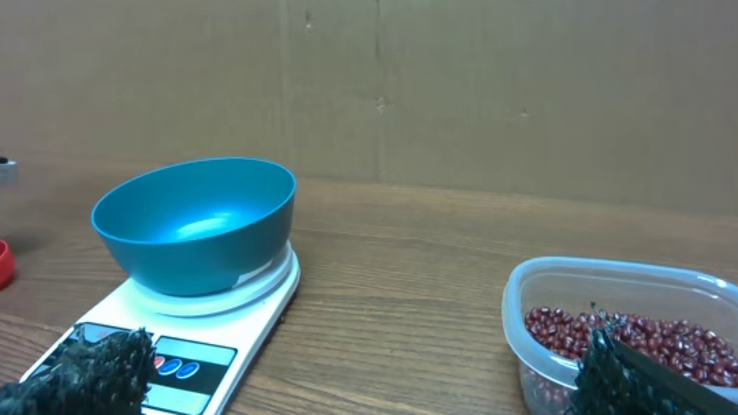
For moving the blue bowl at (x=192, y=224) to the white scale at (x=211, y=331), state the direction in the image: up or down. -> down
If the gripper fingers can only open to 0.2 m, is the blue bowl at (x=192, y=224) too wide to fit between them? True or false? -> False.
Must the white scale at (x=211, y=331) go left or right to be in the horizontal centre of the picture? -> right
